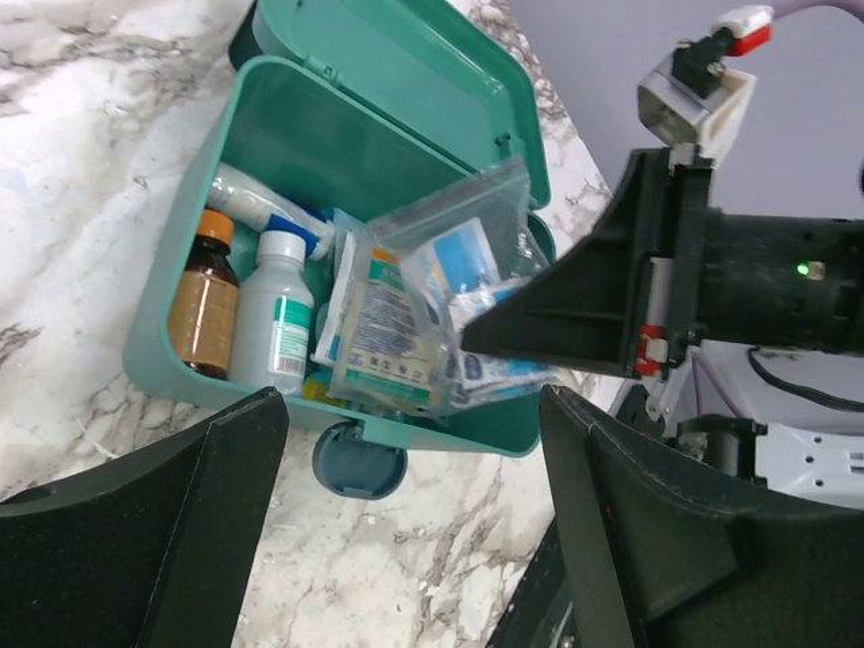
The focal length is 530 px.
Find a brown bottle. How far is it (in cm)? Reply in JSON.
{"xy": [205, 300], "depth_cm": 28.2}
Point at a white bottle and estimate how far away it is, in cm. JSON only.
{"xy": [274, 307], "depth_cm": 30.5}
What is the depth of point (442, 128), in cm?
36.0
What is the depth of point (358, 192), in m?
0.34
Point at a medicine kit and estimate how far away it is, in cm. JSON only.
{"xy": [365, 107], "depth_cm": 28.3}
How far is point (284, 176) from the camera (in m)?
0.33
